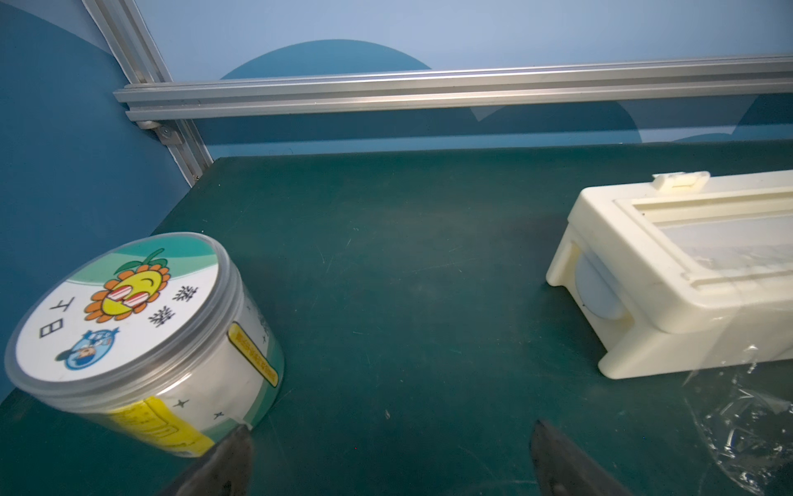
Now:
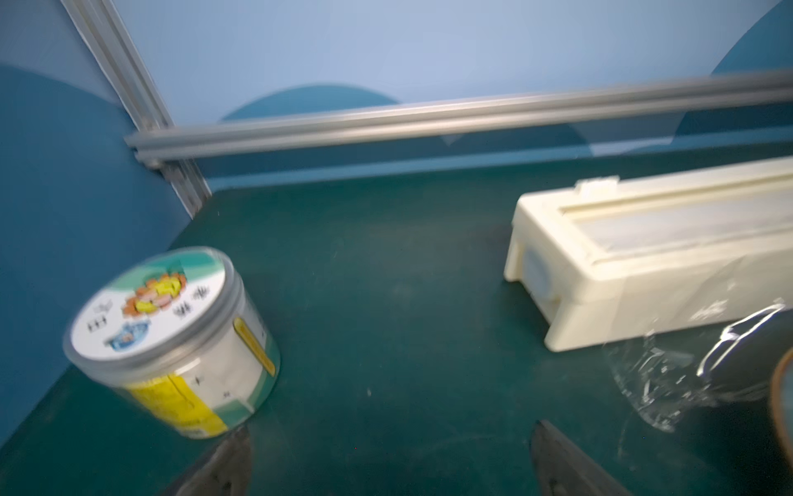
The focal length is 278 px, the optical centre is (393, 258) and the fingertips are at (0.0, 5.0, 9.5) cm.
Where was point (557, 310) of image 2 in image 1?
[625, 333]
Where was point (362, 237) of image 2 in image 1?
[379, 222]
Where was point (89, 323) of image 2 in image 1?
[41, 328]
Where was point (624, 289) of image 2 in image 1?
[734, 319]
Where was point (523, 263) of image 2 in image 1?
[576, 268]
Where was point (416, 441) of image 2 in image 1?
[443, 481]
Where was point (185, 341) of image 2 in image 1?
[164, 356]
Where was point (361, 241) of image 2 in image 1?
[378, 226]
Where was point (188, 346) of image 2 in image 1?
[168, 363]
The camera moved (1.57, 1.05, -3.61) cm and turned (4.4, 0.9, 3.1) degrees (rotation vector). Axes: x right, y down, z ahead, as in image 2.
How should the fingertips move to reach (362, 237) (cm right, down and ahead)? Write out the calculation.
Match in image 1: (379, 222)
Lens distortion: small, but non-square pixels can throw off triangulation
Depth ≈ 30.2 cm
Right of the camera ≈ -3.4 cm
Down from the camera ≈ -2.1 cm
From the fingertips = (right, down, depth) − fingertips = (-3.4, -2.1, 30.2) − (0.0, 5.0, 9.5) = (-3.4, -7.1, 20.7) cm
Between the fingers? no
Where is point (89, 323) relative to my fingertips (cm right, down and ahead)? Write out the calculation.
Match in image 1: (41, 328)
Lens distortion: small
Corrected for the turn = (41, 328) rotated by (-4.4, -0.9, -3.1) degrees = (25, 373)
Shift in x = 25 − 89 = -64 px
Pixels from centre = 25 − 393 = -368 px
Depth = (focal length × move right − pixels from centre × move ahead) / shift = (278 × 1.57 − (-368) × (-3.61)) / (-64) = (436.46 − 1328.48) / (-64) = -892.02 / (-64) = 13.9 cm
Right of the camera ≈ -15.3 cm
Down from the camera ≈ 3.1 cm
From the fingertips = (right, down, depth) − fingertips = (-15.3, 3.1, 13.9) − (0.0, 5.0, 9.5) = (-15.3, -1.9, 4.4) cm
Between the fingers? no
